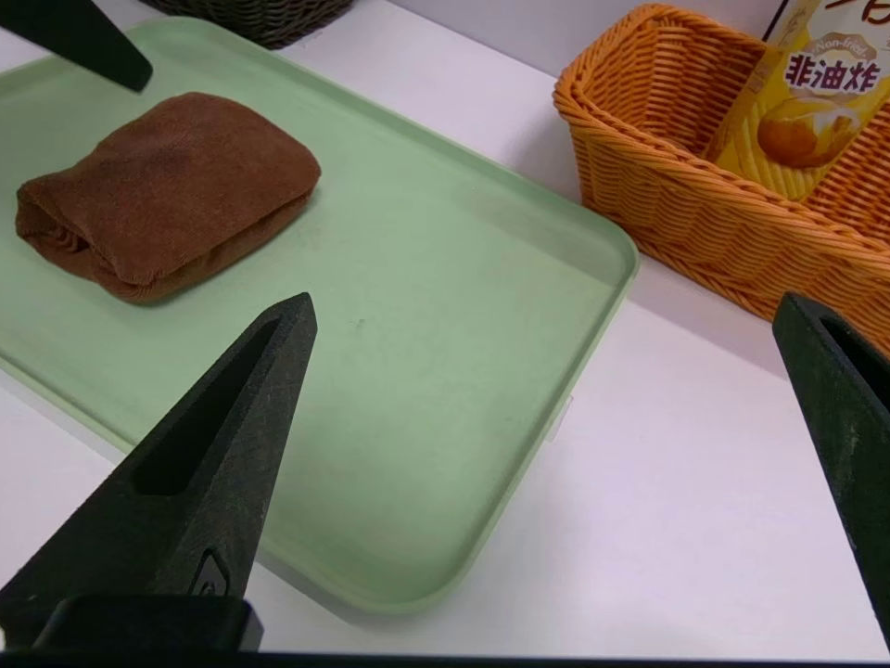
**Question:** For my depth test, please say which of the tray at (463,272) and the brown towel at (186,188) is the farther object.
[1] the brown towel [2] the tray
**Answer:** [2] the tray

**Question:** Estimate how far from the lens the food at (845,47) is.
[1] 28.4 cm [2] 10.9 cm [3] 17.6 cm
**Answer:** [1] 28.4 cm

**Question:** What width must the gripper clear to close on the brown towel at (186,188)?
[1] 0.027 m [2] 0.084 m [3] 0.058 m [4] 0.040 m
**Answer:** [2] 0.084 m

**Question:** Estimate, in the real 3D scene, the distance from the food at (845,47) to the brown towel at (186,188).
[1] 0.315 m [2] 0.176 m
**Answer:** [1] 0.315 m

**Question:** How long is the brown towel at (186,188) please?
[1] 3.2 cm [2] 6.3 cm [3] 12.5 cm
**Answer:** [3] 12.5 cm

